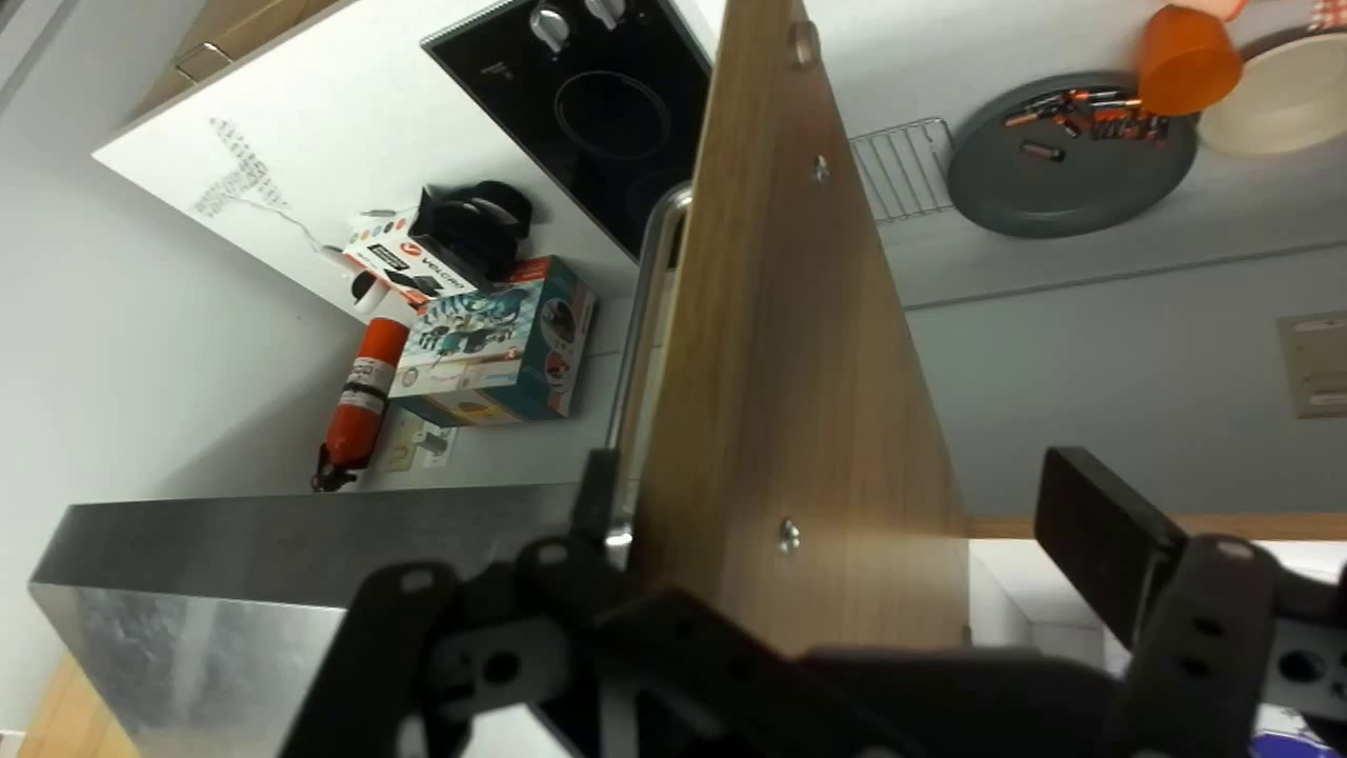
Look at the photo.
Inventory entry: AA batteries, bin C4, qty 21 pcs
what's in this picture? A tilted gripper-camera view of a kitchen area, with black gripper fingers in front of a wooden panel and counters holding various items.
how long the teal box at 494,346 in real life
Round it. 33 centimetres
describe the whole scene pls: The camera is tilted, with dark gripper fingers along the bottom and a wood-grain panel through the middle. On the left are a black cooktop, a Velcro box, a teal box, a red fire extinguisher and a big metal box-like object. On the right, a dark grey plate holding small orange and black items sits near an orange cup, a cream bowl and a wire rack.
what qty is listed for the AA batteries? The listed quantity is 21 pcs.
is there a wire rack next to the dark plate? Yes, there is.
Tell me how wide the teal box at 494,346 is. Round it. 23 centimetres
